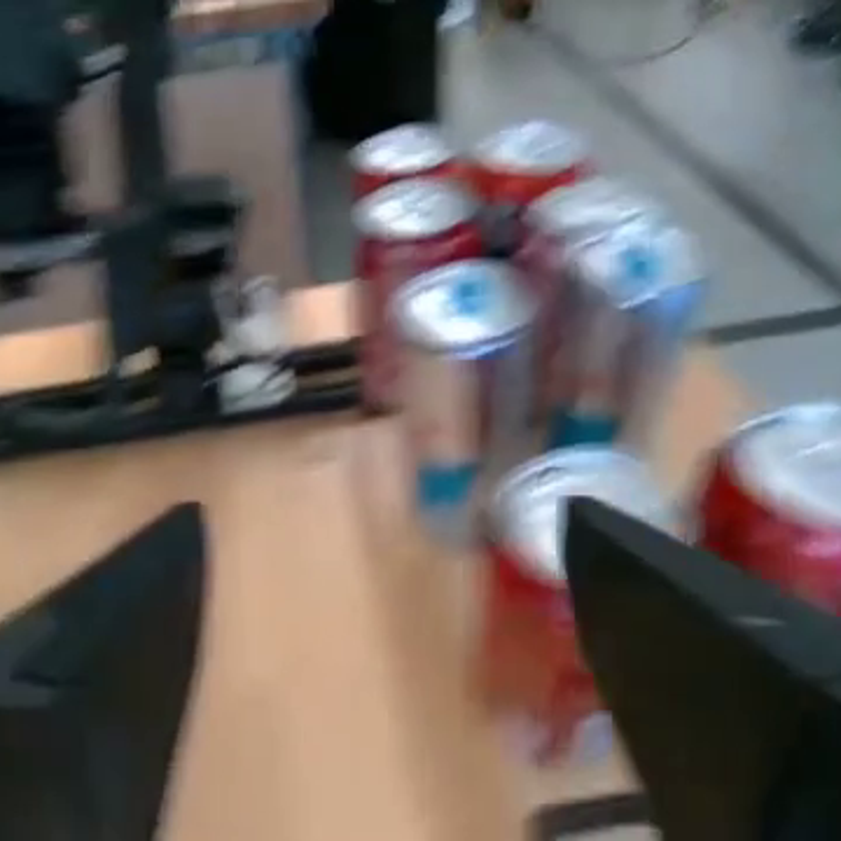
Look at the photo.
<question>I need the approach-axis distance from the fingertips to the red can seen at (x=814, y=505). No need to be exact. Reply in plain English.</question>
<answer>152 mm forward.</answer>
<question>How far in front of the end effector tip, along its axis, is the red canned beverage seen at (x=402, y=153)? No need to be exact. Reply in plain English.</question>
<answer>About 319 mm.</answer>
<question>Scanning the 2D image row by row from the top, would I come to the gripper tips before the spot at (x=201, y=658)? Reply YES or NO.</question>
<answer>YES.</answer>
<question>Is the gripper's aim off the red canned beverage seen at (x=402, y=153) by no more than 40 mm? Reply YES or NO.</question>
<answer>NO</answer>
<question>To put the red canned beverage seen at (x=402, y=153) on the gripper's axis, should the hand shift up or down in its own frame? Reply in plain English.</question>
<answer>Shift up.</answer>
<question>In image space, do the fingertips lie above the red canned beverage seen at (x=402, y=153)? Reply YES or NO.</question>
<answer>NO.</answer>
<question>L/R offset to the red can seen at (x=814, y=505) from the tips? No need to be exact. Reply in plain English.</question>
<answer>Estimate: 171 mm right.</answer>
